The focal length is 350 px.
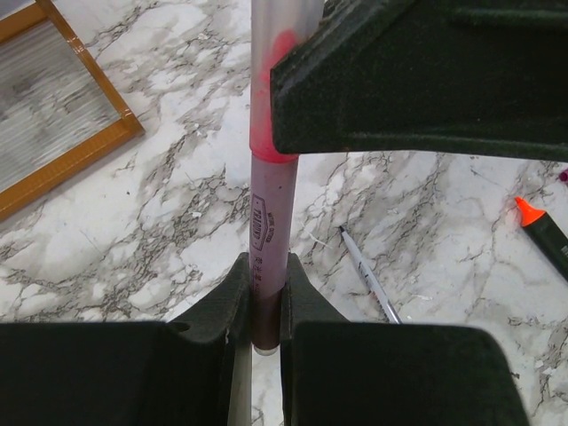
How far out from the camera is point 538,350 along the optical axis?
318 millimetres

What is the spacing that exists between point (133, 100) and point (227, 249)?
18.9cm

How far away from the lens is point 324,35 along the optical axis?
66 mm

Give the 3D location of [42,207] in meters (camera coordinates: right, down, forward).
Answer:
(-0.237, -0.010, 0.333)

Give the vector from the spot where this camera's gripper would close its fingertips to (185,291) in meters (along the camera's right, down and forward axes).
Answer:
(-0.087, 0.049, 0.170)

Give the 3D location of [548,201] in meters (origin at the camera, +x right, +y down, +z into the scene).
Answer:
(0.268, -0.017, 0.353)

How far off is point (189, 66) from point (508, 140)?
37.3cm

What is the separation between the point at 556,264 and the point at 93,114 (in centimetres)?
48.4

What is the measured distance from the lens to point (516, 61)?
0.07 meters

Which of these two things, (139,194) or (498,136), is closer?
(498,136)

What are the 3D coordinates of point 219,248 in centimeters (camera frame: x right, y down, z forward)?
(-6.4, 2.9, 33.0)

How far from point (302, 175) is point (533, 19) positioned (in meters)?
0.29

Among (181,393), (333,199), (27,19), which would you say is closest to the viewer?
(181,393)

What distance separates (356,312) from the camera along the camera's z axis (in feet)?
1.05

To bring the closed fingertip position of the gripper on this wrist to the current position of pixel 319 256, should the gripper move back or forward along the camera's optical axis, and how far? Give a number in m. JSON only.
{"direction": "forward", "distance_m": 0.182}

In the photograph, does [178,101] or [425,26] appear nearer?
[425,26]

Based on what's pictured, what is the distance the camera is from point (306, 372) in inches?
1.22

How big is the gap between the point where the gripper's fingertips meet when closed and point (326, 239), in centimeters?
19.2

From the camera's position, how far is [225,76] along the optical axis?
0.37 meters

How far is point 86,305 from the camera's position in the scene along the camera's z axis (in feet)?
1.03

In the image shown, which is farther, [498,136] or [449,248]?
[449,248]

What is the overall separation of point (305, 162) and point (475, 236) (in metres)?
0.18

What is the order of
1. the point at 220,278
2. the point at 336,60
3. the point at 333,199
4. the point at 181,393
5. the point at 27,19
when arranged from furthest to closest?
the point at 27,19
the point at 333,199
the point at 220,278
the point at 336,60
the point at 181,393

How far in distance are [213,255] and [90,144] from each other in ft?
0.51

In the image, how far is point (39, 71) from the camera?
366 mm

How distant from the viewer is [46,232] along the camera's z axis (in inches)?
12.88

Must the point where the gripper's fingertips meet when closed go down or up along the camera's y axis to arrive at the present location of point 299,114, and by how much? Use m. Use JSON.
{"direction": "up", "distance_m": 0.040}
